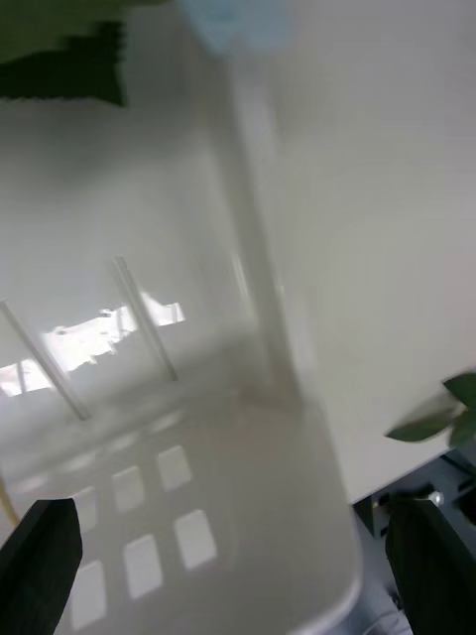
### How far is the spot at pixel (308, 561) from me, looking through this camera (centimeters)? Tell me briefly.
The camera sees the spot at pixel (308, 561) at a depth of 15.8 centimetres.

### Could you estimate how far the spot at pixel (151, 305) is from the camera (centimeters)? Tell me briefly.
The camera is separated from the spot at pixel (151, 305) by 18.2 centimetres.

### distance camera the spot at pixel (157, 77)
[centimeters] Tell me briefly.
From where the picture was taken, the spot at pixel (157, 77) is about 14.1 centimetres away.

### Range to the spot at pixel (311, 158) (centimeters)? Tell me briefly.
From the viewpoint of this photo, the spot at pixel (311, 158) is 18.2 centimetres away.

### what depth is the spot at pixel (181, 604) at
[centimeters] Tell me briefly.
The spot at pixel (181, 604) lies at roughly 15.7 centimetres from the camera.

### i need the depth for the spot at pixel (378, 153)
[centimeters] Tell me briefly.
Relative to the camera, the spot at pixel (378, 153) sits at a depth of 19.2 centimetres.

